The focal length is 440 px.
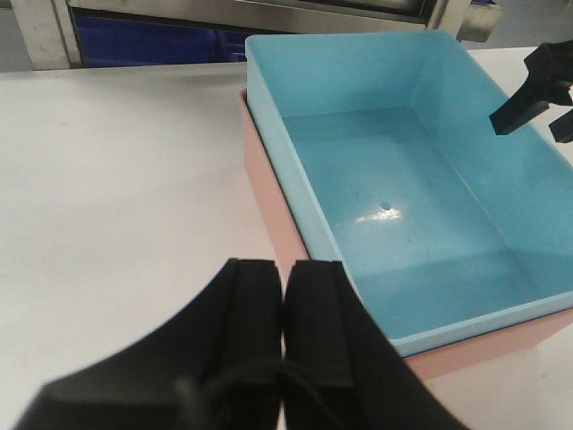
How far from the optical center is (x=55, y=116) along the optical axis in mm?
551

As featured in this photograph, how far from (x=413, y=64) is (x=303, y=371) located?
498 millimetres

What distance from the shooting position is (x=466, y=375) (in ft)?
1.304

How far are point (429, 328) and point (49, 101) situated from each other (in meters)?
0.515

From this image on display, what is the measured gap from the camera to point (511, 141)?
0.428 m

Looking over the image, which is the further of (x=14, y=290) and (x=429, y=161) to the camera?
(x=429, y=161)

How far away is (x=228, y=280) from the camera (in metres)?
0.102

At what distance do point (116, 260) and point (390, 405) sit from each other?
0.397m

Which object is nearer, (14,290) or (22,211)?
(14,290)

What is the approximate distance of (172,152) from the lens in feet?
1.761

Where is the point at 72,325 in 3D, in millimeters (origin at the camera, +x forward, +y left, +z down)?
(374, 172, 109)

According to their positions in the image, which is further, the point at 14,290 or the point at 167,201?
the point at 167,201

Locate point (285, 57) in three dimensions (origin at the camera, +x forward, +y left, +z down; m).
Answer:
(0.448, -0.008, -0.139)

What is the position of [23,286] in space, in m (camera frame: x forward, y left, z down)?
(0.391, 0.222, 0.080)

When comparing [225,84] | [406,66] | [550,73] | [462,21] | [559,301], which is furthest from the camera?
[462,21]

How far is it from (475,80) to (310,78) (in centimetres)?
17.1

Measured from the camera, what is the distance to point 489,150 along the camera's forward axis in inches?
17.88

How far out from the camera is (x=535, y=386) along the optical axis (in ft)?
1.308

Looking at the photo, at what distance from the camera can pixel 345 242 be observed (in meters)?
0.420

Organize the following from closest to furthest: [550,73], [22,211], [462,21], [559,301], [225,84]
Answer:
[559,301] → [550,73] → [22,211] → [225,84] → [462,21]

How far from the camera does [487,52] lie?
84.5 centimetres

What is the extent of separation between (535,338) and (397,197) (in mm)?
174

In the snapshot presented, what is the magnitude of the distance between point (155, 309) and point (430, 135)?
365 mm
